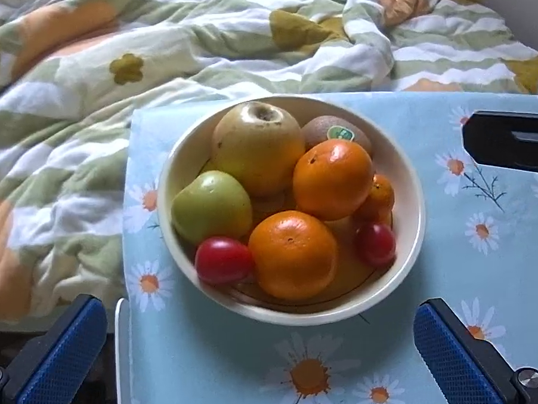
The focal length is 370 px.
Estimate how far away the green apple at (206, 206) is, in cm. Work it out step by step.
Actual size ≈ 5.3 cm
Endpoints: (171, 212), (250, 200)
Apparent size = √((250 − 171)² + (212 − 200)²) = 80 px
Depth = focal length × actual size ÷ apparent size = 370 × 5.3 ÷ 80 = 24.5 cm
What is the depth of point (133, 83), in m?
0.634
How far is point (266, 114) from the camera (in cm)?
27.1
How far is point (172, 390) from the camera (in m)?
0.213
